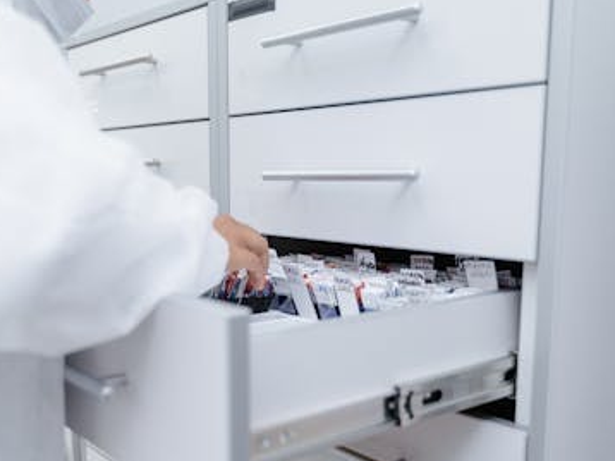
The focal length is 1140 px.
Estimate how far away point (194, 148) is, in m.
1.866
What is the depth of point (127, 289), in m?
1.093
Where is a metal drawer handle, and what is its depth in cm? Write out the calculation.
Position in the image: (347, 26)
Edge pixels: (261, 45), (421, 9)
Span in the image = √((421 − 261)² + (45 − 9)²) = 164 px
Actual span ≈ 20.0 cm
Distance from the camera = focal length × actual span / span in the image = 1140 × 20.0 / 164 = 139.0 cm
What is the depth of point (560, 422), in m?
1.387
